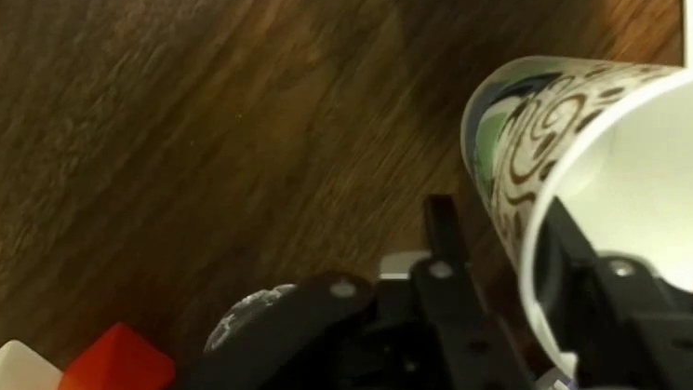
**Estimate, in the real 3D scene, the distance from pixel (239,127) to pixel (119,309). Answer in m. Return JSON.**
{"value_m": 0.084}

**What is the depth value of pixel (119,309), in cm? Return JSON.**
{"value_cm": 26.5}

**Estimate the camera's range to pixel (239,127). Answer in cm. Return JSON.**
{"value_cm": 24.9}

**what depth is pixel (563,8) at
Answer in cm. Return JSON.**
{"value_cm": 25.5}

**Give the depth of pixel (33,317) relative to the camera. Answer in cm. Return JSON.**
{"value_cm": 26.0}

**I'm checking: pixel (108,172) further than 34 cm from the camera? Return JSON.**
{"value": false}

